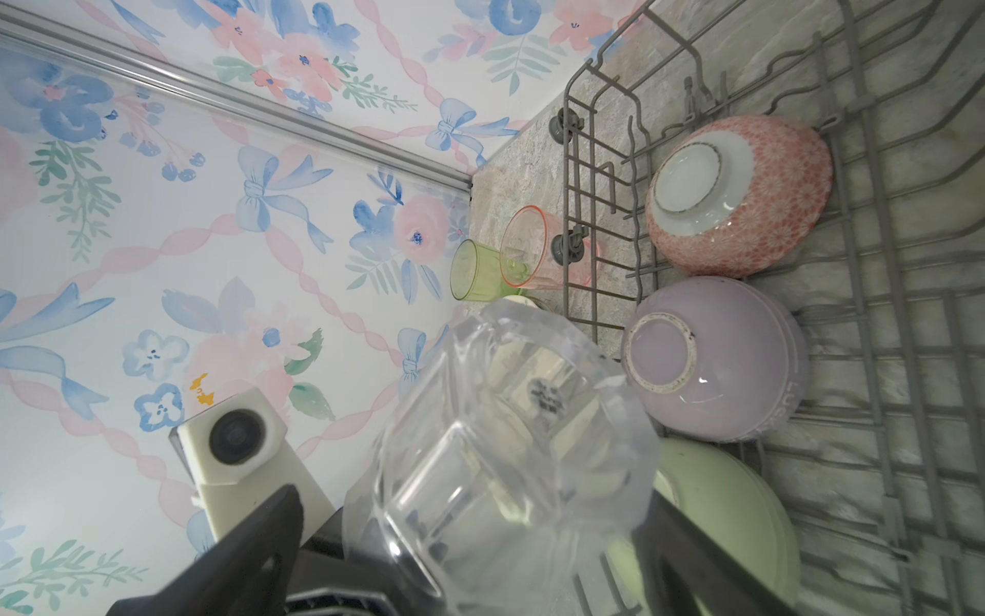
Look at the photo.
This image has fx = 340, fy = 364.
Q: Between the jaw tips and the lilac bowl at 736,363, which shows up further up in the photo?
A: The lilac bowl at 736,363 is further up in the photo.
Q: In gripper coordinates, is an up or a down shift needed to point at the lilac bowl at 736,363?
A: You'd move down.
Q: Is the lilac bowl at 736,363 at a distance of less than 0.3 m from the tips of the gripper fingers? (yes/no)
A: Yes
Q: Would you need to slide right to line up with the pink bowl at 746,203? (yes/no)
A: Yes
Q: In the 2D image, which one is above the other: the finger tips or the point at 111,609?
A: In the 2D image, the finger tips are above the point at 111,609.
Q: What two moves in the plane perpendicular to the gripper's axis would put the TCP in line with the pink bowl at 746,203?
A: It's 18.3 cm right and 4.4 cm up in the gripper's frame.
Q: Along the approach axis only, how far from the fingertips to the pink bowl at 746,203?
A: About 16.2 cm, forward only.
